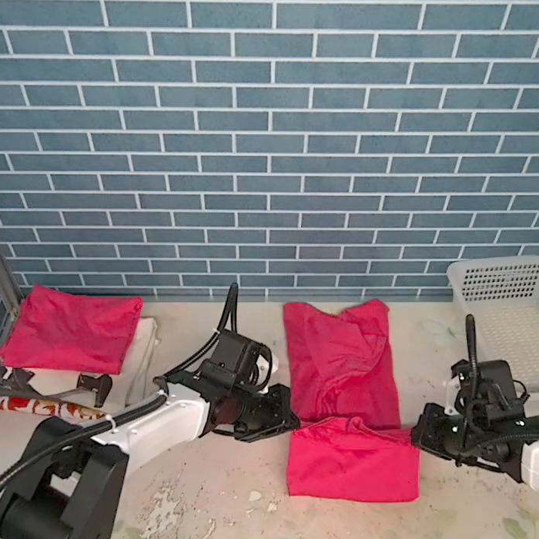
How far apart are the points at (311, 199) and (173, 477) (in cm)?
57.1
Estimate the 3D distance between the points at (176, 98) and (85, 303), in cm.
42.6
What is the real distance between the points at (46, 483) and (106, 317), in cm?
58.6
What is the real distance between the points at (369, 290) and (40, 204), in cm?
69.7
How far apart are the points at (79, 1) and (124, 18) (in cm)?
6.6
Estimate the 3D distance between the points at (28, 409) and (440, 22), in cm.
93.1
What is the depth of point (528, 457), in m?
0.620
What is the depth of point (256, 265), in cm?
119.6
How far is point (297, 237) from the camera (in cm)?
114.2
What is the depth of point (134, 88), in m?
0.911
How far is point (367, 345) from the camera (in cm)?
113.2
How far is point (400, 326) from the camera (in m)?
1.219
